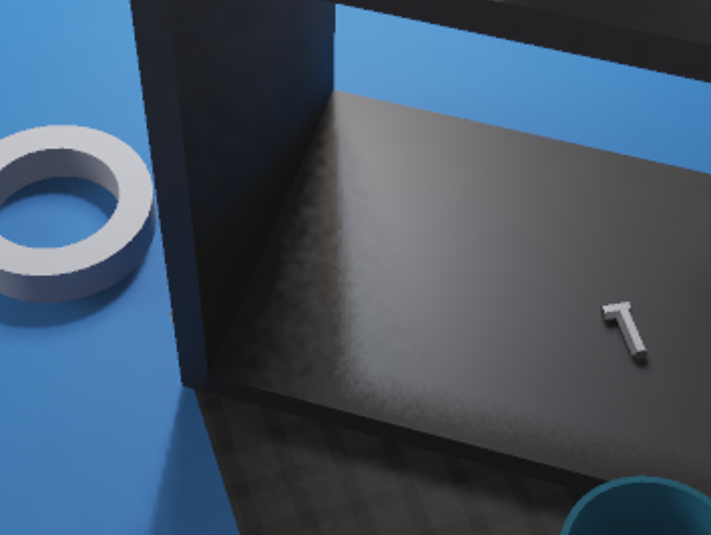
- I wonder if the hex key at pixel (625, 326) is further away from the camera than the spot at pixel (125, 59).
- no
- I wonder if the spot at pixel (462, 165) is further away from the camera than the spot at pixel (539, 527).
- yes
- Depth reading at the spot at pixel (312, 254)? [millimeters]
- Estimated at 764mm.
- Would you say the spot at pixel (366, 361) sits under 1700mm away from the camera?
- yes
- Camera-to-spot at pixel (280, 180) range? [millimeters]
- The depth is 764mm.
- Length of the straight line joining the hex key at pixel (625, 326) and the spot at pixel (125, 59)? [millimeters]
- That's roughly 367mm.
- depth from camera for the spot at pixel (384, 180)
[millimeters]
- Maybe 800mm.
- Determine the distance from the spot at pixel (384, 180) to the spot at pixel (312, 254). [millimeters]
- Roughly 70mm in a straight line.
